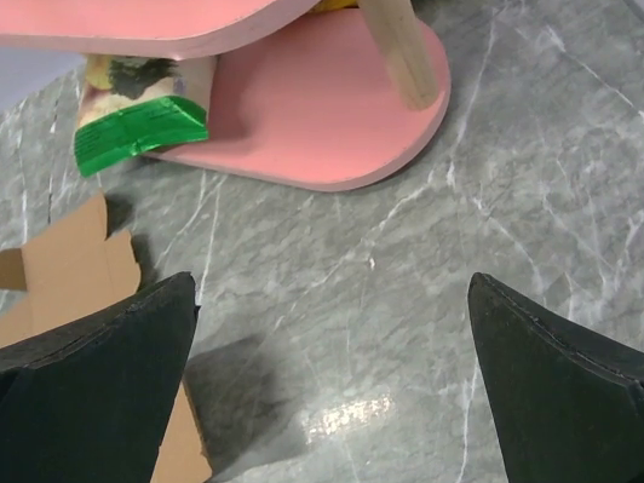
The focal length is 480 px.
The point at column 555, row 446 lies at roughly 9 cm from the camera.
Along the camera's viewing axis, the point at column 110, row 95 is 41 cm out.
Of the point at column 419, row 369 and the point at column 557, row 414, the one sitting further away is the point at column 419, row 369.
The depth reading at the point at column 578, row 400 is 8 cm.
